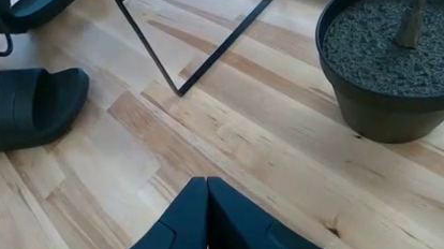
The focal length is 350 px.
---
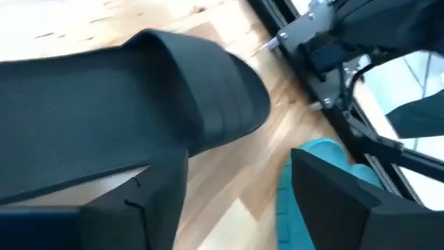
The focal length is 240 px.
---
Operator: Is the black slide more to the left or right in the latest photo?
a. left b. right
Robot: a.
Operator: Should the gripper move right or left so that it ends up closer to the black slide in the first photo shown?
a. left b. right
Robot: a.
